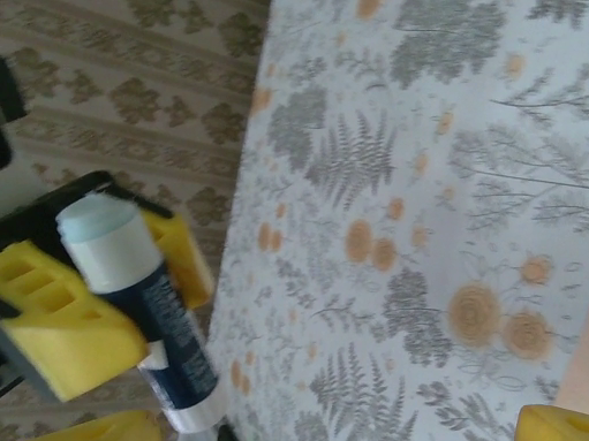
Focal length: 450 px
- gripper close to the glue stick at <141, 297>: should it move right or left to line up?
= left
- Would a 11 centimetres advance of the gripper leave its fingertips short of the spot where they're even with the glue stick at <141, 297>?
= no
